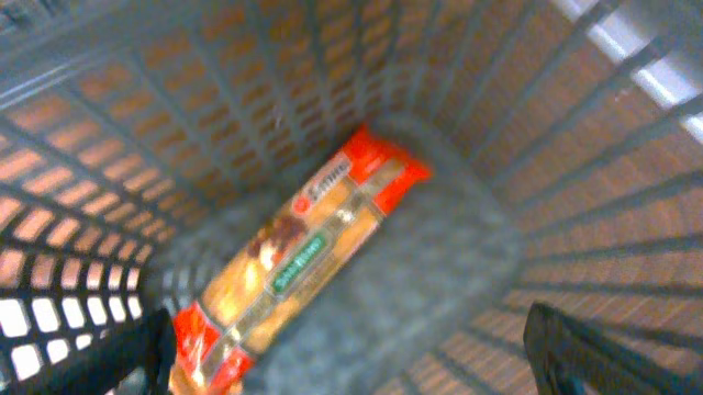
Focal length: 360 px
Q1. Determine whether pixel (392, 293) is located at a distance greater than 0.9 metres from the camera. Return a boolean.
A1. false

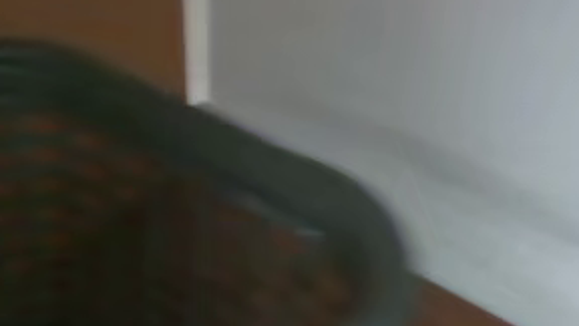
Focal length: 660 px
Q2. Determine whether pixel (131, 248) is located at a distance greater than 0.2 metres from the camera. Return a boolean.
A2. true

